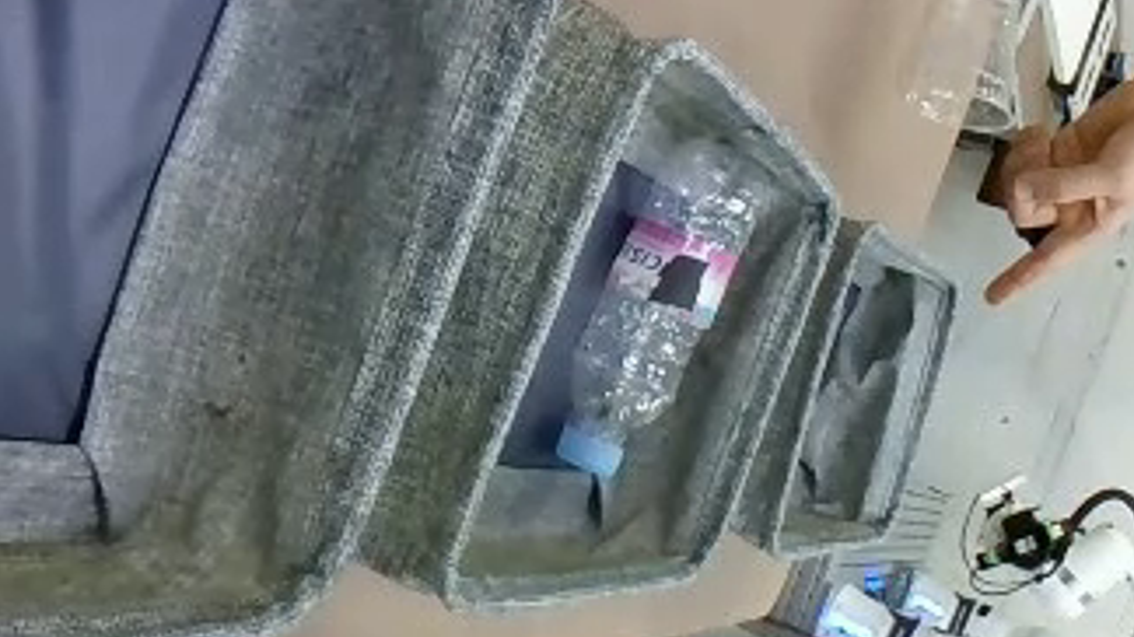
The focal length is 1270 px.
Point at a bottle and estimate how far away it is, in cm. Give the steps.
Pixel: (684, 243)
Edge pixels: (611, 287), (702, 331)
Span in the image = √((702 - 611)² + (331 - 287)²) = 101 px
True span ≈ 4.9 cm
Depth = focal length · true span / span in the image = 1270 · 4.9 / 101 = 61.6 cm
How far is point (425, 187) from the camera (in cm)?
34.2
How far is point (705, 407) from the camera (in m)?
0.68
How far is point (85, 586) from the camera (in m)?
0.31
